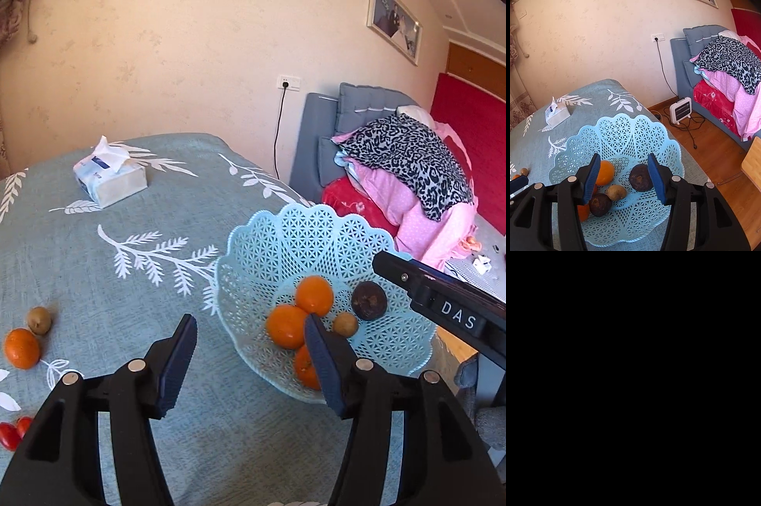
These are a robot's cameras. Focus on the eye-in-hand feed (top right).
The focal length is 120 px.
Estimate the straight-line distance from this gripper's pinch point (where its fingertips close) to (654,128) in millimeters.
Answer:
79

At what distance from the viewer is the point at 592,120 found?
34.1cm

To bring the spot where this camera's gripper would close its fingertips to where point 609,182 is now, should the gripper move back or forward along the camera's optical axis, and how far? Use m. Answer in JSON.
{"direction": "forward", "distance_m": 0.052}

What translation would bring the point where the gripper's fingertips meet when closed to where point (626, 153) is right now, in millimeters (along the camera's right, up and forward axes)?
(-4, -14, 91)

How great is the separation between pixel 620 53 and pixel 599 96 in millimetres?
838

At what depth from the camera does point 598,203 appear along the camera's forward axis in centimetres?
13.4

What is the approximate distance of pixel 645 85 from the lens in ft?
4.375

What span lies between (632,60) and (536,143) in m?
1.158

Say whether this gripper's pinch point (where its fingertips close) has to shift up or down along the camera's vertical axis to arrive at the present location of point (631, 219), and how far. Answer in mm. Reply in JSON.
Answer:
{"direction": "down", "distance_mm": 85}

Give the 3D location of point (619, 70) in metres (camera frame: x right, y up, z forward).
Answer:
(-0.152, 0.569, 1.131)

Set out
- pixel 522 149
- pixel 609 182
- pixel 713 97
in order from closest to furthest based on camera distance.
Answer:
pixel 609 182, pixel 522 149, pixel 713 97

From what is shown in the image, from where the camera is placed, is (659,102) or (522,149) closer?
(522,149)

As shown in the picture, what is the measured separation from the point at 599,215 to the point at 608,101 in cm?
35.6

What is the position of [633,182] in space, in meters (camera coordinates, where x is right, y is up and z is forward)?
(-0.002, -0.082, 0.156)

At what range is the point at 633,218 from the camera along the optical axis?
120mm

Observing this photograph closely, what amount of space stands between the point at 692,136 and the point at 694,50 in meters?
0.988

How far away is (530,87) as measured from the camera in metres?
0.808

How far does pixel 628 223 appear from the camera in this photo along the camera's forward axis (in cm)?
11.3

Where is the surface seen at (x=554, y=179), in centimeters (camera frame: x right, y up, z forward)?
(-13.9, -9.4, 15.6)

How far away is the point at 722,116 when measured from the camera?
3.068ft

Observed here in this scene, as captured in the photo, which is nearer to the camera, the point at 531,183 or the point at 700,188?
the point at 700,188

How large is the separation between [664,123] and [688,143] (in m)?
0.393

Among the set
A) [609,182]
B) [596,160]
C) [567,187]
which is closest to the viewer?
[567,187]

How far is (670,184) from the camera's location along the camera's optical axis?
73 mm

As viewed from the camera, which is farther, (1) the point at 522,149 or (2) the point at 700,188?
(1) the point at 522,149

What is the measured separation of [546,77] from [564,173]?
3.751 ft

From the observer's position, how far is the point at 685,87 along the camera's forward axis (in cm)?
134.7
